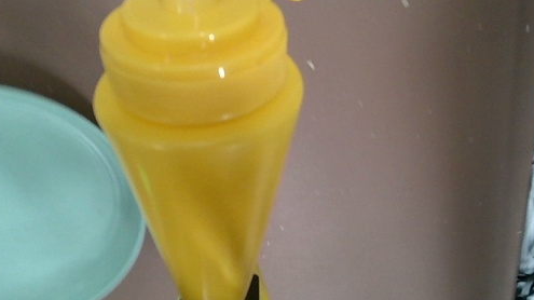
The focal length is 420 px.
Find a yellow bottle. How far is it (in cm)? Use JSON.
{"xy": [199, 94], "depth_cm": 8.4}
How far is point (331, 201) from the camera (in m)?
0.399
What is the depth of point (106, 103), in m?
0.090
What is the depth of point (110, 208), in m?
0.318
